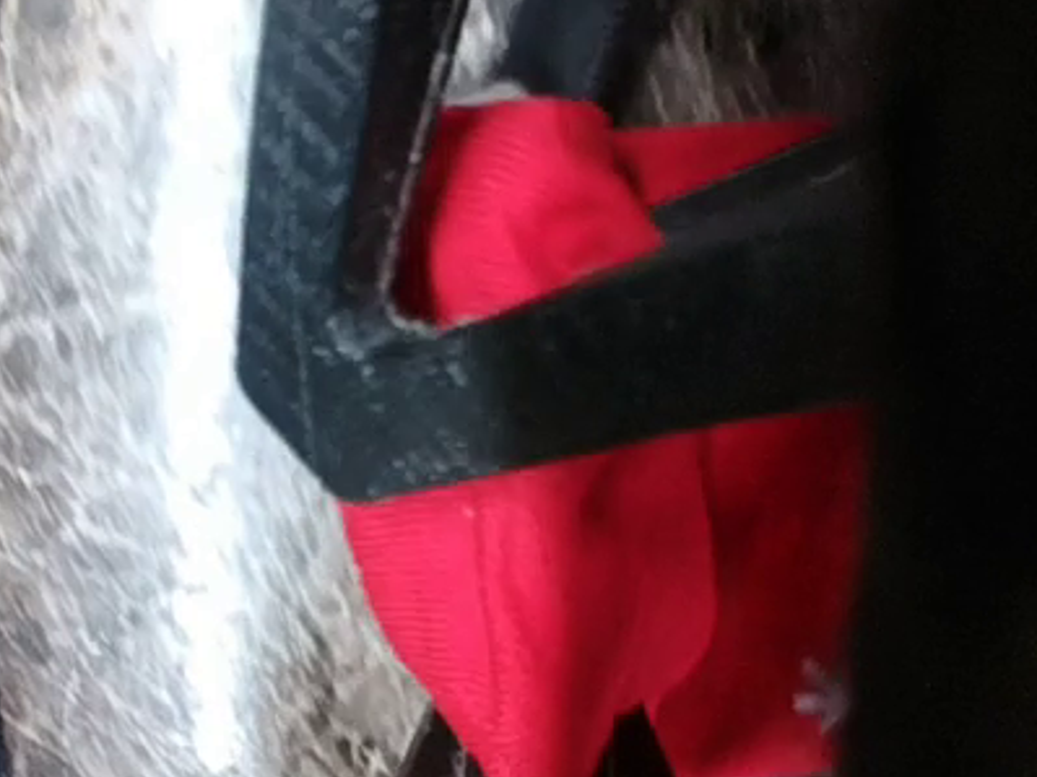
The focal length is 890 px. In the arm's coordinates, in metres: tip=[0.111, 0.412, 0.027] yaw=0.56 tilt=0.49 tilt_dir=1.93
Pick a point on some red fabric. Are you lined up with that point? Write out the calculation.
Red fabric: at (666, 575)
Where the gripper would land: (500, 580)
Offset right in the image ≈ 0.013 m
Offset up in the image ≈ 0.009 m
Image right, in the arm's axes = (cos(yaw), sin(yaw)) = (cos(0.56), sin(0.56)) = (0.847, 0.531)
Image up, in the arm's axes = (-sin(yaw), cos(yaw)) = (-0.531, 0.847)
Move = offset right * image right + offset up * image up = 0.013 * (0.847, 0.531) + 0.009 * (-0.531, 0.847) = (0.006, 0.015) m
Goal = tip + move = (0.111, 0.412) + (0.006, 0.015) = (0.117, 0.427) m
Length of the move = sqrt(0.006^2 + 0.015^2) = 0.016 m
Lined up (within 0.02 m)? 0.016 < 0.02, so yes
